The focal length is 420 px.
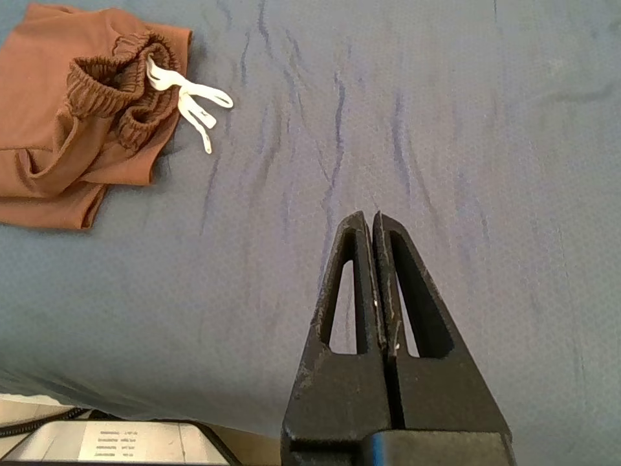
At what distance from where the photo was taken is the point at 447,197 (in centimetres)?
42.7

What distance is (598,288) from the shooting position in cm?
38.1

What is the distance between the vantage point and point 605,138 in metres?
0.453

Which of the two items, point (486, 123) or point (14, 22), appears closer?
point (486, 123)

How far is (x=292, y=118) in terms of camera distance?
48.5 centimetres

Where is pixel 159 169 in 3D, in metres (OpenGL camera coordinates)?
(-0.164, 0.069, -0.461)

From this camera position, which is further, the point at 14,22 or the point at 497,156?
the point at 14,22

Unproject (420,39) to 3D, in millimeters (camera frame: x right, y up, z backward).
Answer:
(142, 251, -530)

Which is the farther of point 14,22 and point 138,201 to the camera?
point 14,22

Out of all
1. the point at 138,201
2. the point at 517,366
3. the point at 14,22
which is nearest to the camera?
the point at 517,366

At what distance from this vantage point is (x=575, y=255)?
1.300 ft

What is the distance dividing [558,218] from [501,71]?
8.12 inches

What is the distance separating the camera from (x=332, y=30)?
546 mm

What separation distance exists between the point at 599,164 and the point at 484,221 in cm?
15.8

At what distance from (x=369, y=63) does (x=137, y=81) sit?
0.270 metres

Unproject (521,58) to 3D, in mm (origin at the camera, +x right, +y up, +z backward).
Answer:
(268, 221, -509)

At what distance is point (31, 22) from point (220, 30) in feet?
0.778

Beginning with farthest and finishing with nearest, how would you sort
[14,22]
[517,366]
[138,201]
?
[14,22] > [138,201] > [517,366]

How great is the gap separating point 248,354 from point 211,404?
67 mm

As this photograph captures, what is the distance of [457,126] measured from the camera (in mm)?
467

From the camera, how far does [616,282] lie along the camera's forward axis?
1.254 ft

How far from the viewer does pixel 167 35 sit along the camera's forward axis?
53.0 centimetres

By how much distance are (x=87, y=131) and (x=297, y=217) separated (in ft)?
0.744
